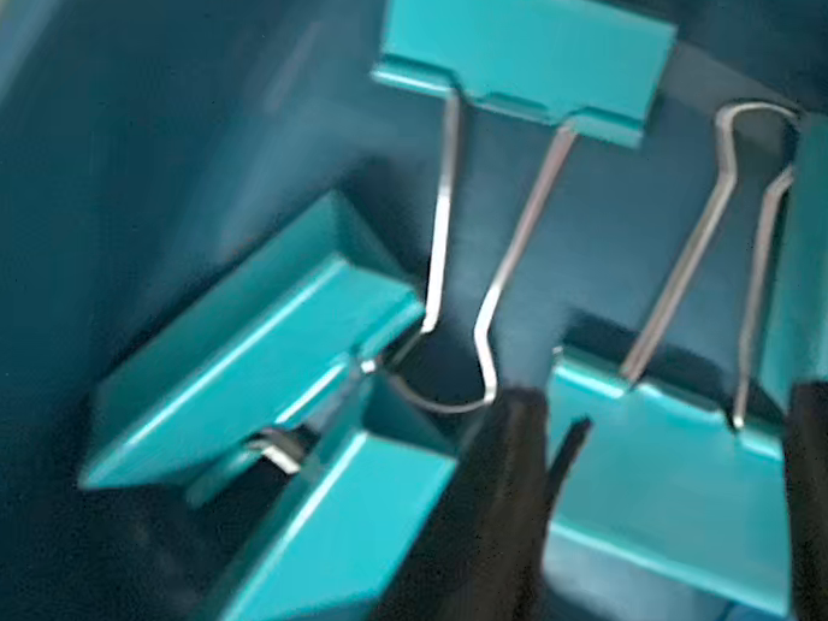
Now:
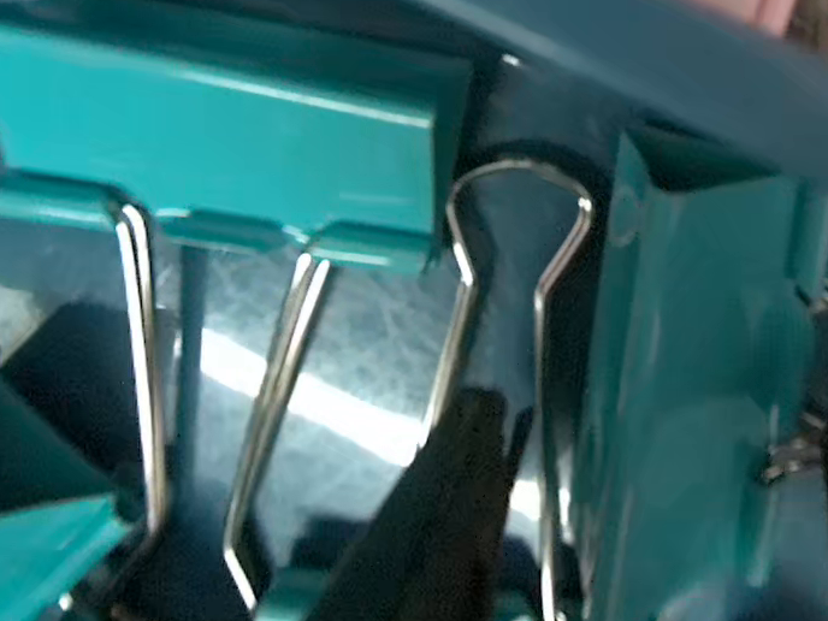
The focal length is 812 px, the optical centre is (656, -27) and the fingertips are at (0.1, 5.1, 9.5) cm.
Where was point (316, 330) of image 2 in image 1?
[556, 183]
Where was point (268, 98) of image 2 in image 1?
[576, 13]
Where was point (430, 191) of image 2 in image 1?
[650, 93]
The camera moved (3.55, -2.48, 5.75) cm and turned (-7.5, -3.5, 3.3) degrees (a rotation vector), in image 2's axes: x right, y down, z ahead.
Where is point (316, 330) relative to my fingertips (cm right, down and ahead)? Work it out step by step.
Same point in image 1: (556, 183)
Lens distortion: small
Corrected for the turn = (556, 183) rotated by (7.5, 3.5, -3.3) degrees = (617, 76)
Shift in x = 617 − 316 = 301 px
Pixels from centre = 617 − 656 = -39 px
Depth = (focal length × move right − pixels from centre × move ahead) / shift = (812 × 3.55 − (-39) × 5.75) / 301 = (2882.6 − (-224.25)) / 301 = 3106.85 / 301 = 10.3 cm
Right of the camera ≈ -4.3 cm
Down from the camera ≈ 4.2 cm
From the fingertips = (right, down, depth) − fingertips = (-4.3, 4.2, 10.3) − (0.1, 5.1, 9.5) = (-4.4, -0.9, 0.8) cm
Between the fingers? maybe
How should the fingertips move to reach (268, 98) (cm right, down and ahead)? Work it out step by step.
Same point in image 1: (576, 13)
Lens distortion: small
Corrected for the turn = (576, 13) rotated by (7.5, 3.5, -3.3) degrees = (625, -90)
Shift in x = 625 − 268 = 357 px
Pixels from centre = 625 − 656 = -31 px
Depth = (focal length × move right − pixels from centre × move ahead) / shift = (812 × 3.55 − (-31) × 5.75) / 357 = (2882.6 − (-178.25)) / 357 = 3060.85 / 357 = 8.6 cm
Right of the camera = (x − centre x) × depth / focal length = (268 − 656) × 8.6 / 812 = -4.1 cm
Down from the camera = (y − centre y) × depth / focal length = (98 − (-27)) × 8.6 / 812 = 1.3 cm
From the fingertips = (right, down, depth) − fingertips = (-4.1, 1.3, 8.6) − (0.1, 5.1, 9.5) = (-4.2, -3.8, -0.9) cm
Between the fingers? no
